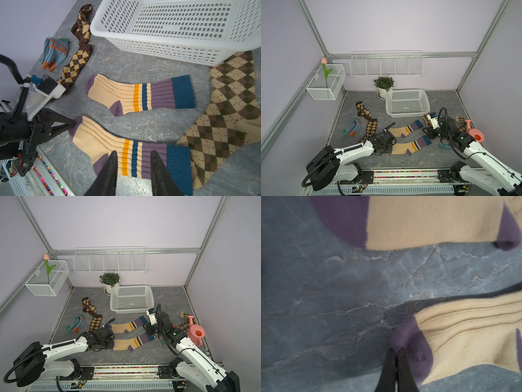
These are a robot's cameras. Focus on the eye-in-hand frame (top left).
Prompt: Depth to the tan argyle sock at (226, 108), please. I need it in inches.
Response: roughly 8.2 inches

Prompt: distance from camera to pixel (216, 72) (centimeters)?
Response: roughly 23.9 centimeters

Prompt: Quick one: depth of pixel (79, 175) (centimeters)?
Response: roughly 28.7 centimeters

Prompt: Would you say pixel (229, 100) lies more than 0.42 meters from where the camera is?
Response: no

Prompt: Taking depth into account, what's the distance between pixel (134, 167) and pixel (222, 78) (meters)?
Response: roughly 0.260 meters

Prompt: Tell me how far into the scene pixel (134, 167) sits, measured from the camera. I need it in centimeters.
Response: roughly 24.0 centimeters

